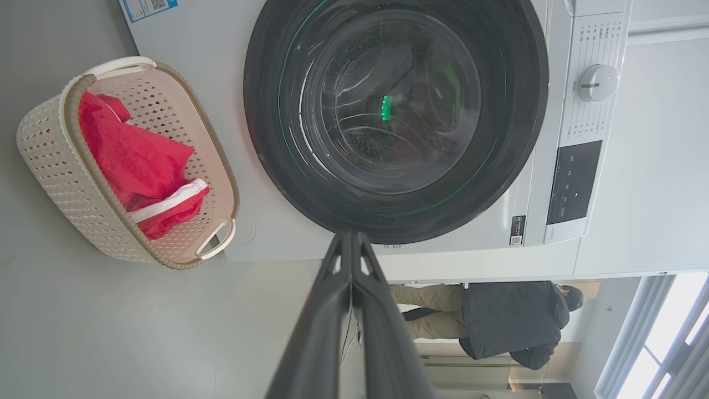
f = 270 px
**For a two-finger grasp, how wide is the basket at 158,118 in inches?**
approximately 9.1 inches

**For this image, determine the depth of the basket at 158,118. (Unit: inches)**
approximately 16.6 inches

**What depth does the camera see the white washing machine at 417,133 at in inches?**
approximately 18.7 inches

